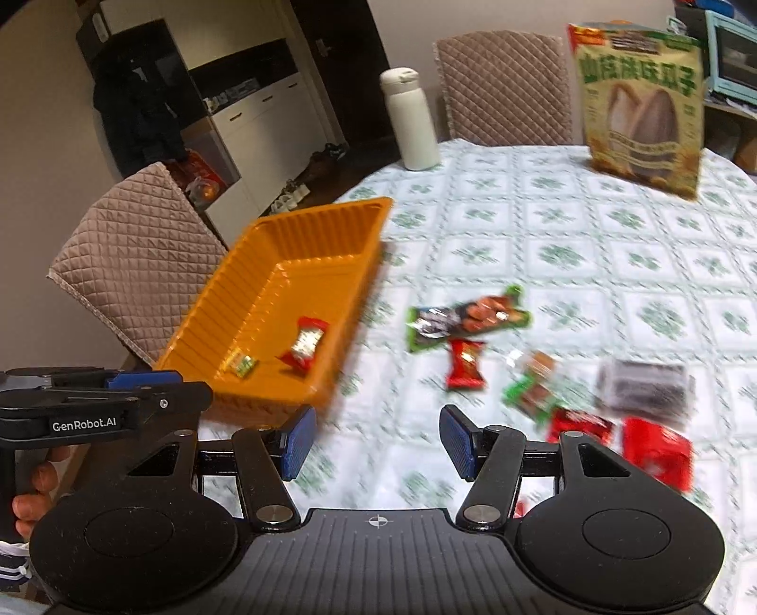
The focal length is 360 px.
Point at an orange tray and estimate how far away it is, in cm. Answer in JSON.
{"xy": [293, 265], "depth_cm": 48.1}
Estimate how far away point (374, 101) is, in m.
2.616
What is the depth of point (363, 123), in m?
2.837
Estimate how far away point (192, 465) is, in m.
0.070
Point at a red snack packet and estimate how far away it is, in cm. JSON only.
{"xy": [463, 376], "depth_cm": 28.0}
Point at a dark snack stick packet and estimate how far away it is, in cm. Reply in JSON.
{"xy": [429, 325], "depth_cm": 31.6}
